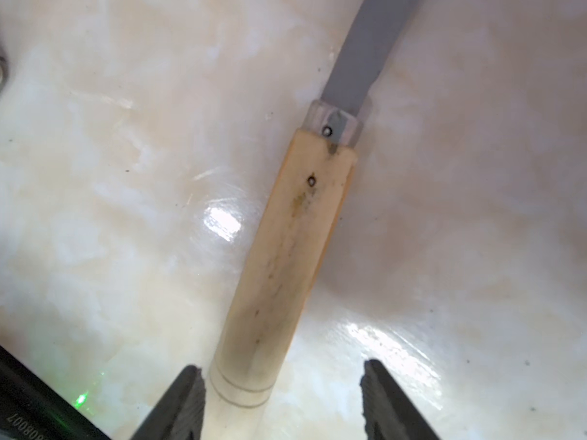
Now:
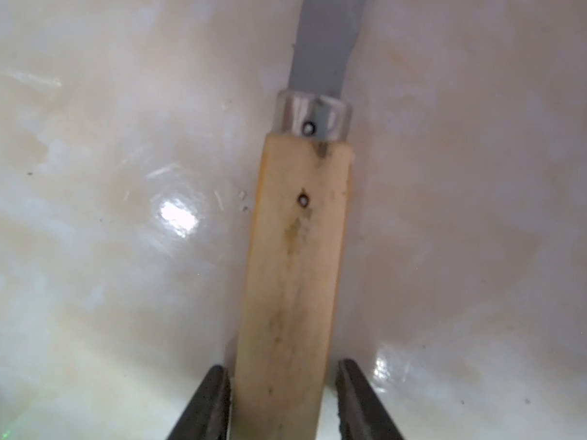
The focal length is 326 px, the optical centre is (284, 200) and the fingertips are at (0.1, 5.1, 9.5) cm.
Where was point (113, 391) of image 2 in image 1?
[181, 340]
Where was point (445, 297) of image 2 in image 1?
[447, 268]
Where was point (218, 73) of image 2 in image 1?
[262, 92]
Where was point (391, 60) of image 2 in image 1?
[397, 78]
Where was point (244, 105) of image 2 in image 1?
[282, 116]
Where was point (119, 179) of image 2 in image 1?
[190, 174]
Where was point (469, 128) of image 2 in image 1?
[462, 128]
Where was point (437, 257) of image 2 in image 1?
[439, 234]
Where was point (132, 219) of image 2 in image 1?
[198, 204]
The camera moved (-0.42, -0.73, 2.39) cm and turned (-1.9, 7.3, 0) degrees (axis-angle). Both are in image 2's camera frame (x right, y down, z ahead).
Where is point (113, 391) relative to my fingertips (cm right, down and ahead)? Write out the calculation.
In image 1: (181, 340)
Lens distortion: small
With the camera's turn undone = (181, 340) rotated by (1.9, -7.3, 0) degrees = (135, 334)
Shift in y = 334 − 391 = -57 px
Pixels from centre = 334 − 200 = 134 px
Depth = (focal length × move down − pixels from centre × move ahead) ÷ shift = (326 × (-0.73) − 134 × 2.39) ÷ (-57) = (-237.98 − 320.26) ÷ (-57) = -558.24 ÷ (-57) = 9.8 cm
Right of the camera ≈ -5.1 cm
Down from the camera ≈ 5.4 cm
Offset = (right, down, depth) − fingertips = (-5.1, 5.4, 9.8) − (0.1, 5.1, 9.5) = (-5.2, 0.3, 0.3) cm
If I closed now, would that point be between the fingertips? no
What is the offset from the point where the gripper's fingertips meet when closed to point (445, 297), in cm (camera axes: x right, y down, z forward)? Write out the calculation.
In image 1: (447, 268)
Lens distortion: small
With the camera's turn undone = (447, 268) rotated by (1.9, -7.3, 0) degrees = (397, 254)
Shift in x = 397 − 445 = -48 px
Pixels from centre = 397 − 284 = 113 px
Depth = (focal length × move right − pixels from centre × move ahead) ÷ shift = (326 × (-0.42) − 113 × 2.39) ÷ (-48) = (-136.92 − 270.07) ÷ (-48) = -406.99 ÷ (-48) = 8.5 cm
Right of the camera = (x − centre x) × depth ÷ focal length = (445 − 284) × 8.5 ÷ 326 = 4.2 cm
Down from the camera = (y − centre y) × depth ÷ focal length = (297 − 200) × 8.5 ÷ 326 = 2.5 cm
Offset = (right, down, depth) − fingertips = (4.2, 2.5, 8.5) − (0.1, 5.1, 9.5) = (4.1, -2.6, -1.0) cm
If I closed now, would that point be between the fingertips? no
